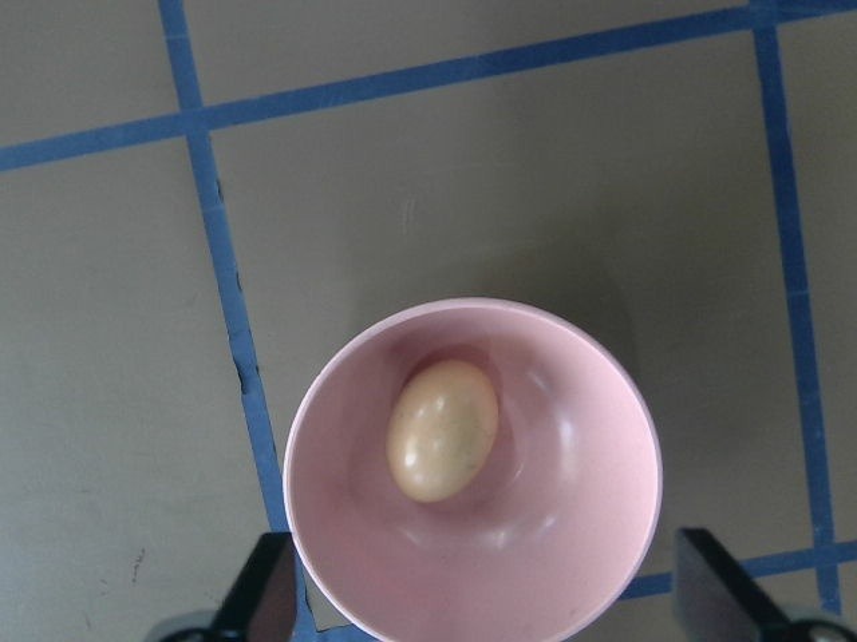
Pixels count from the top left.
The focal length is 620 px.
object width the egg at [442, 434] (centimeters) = 4
